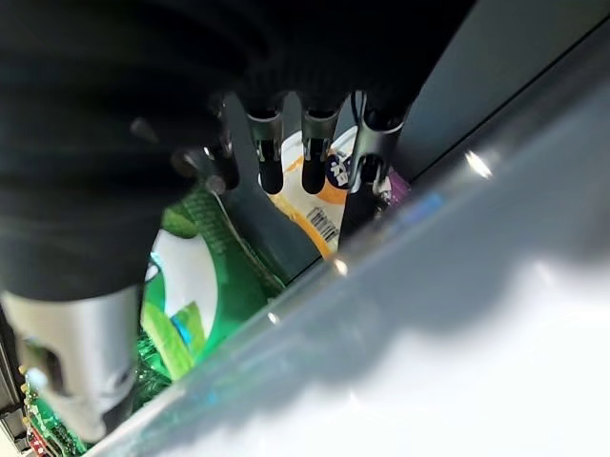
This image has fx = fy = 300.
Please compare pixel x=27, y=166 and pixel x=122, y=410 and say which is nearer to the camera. pixel x=27, y=166
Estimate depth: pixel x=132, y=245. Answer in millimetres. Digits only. 69
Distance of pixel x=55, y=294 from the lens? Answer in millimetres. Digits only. 70
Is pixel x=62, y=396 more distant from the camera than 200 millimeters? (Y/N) N
